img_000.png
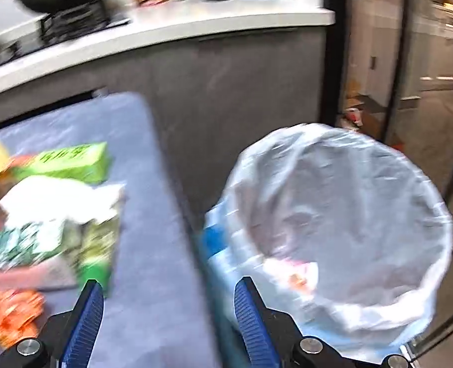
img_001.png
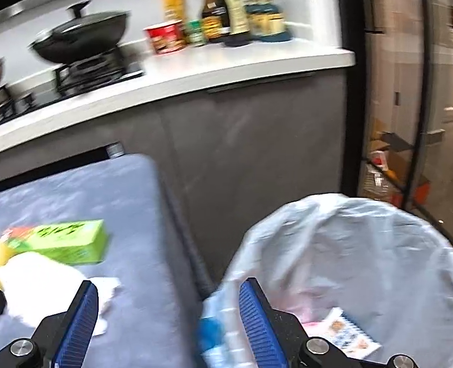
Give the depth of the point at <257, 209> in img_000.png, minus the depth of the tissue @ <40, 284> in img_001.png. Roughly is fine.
17cm
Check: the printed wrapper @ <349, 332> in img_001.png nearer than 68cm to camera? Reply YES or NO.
YES
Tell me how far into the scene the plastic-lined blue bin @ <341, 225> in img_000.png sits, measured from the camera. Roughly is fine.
around 45cm
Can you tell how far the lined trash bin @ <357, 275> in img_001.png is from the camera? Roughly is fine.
around 37cm
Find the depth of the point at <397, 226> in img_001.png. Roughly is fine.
around 31cm
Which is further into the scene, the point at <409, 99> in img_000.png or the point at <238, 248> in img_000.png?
the point at <409, 99> in img_000.png
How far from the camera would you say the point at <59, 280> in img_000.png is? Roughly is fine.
around 21cm
